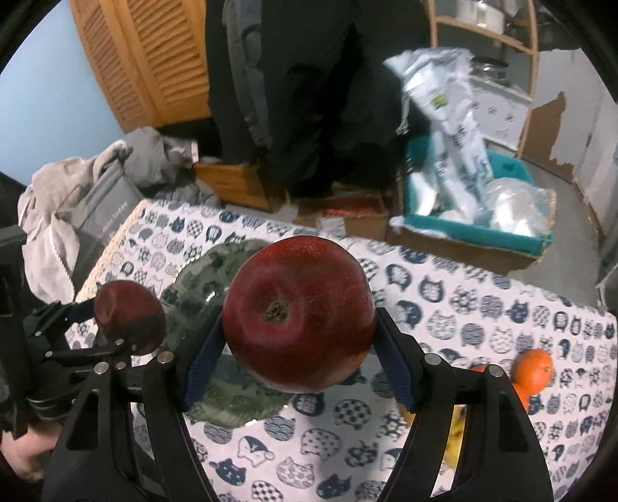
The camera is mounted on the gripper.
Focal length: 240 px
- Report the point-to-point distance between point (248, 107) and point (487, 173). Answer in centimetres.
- They're about 55.8 cm apart.
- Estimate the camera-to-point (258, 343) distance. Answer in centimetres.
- I'd say 8.0 cm.
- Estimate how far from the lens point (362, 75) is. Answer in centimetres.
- I'd estimate 36.7 cm.
